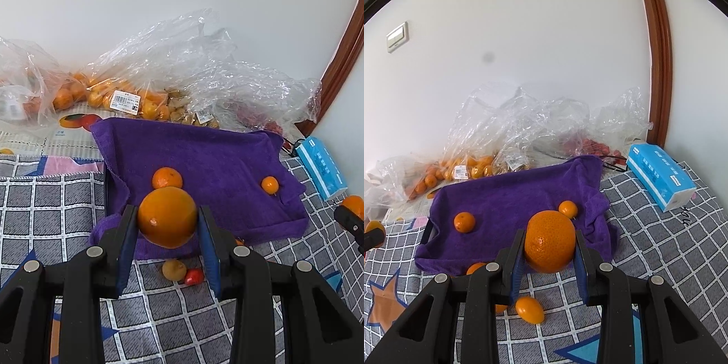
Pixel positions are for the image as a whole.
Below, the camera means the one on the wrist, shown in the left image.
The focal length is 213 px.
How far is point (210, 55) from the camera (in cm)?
40.4
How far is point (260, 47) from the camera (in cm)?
45.7
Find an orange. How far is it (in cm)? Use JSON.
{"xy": [167, 216], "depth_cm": 10.5}
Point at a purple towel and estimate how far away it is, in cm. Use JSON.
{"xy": [205, 159], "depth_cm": 37.3}
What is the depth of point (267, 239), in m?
0.28
